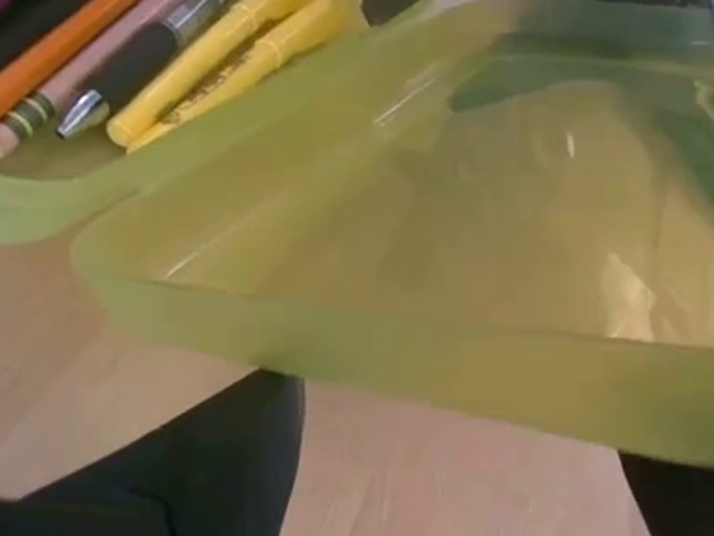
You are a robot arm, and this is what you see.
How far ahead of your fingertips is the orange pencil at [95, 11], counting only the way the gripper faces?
Approx. 84 millimeters.

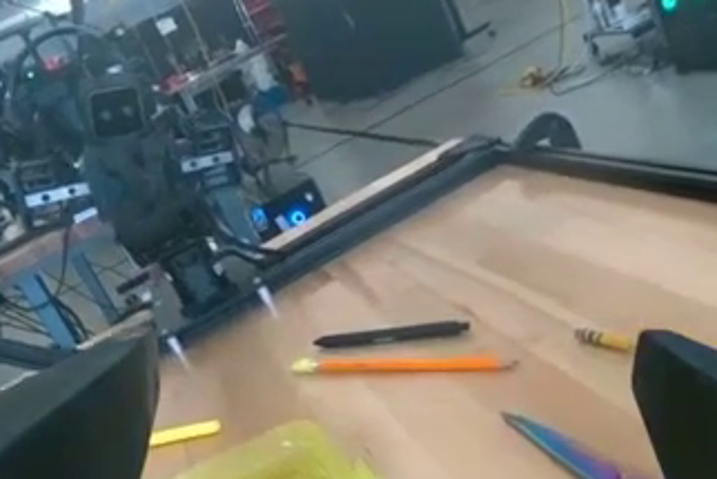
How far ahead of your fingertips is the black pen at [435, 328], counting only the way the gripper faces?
Approx. 384 millimeters.

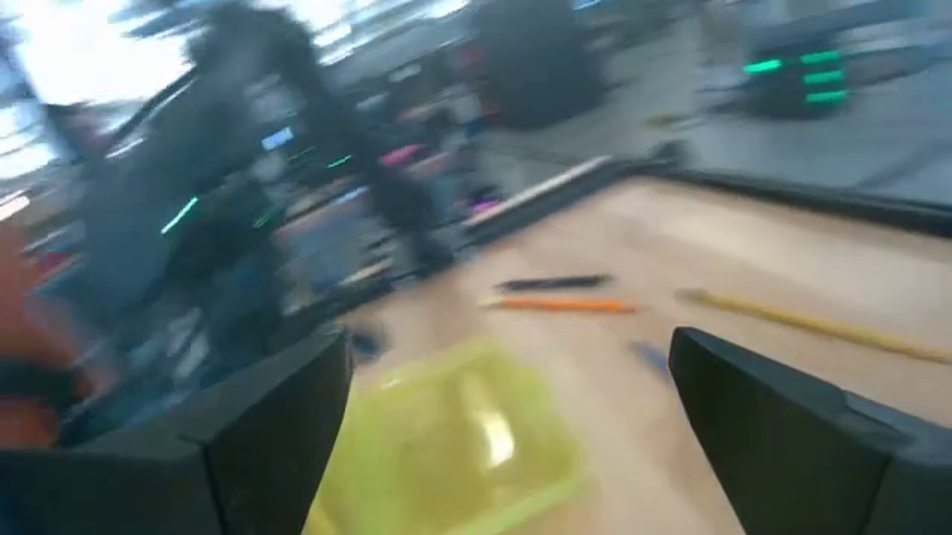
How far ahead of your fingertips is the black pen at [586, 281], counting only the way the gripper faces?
Approx. 396 millimeters.

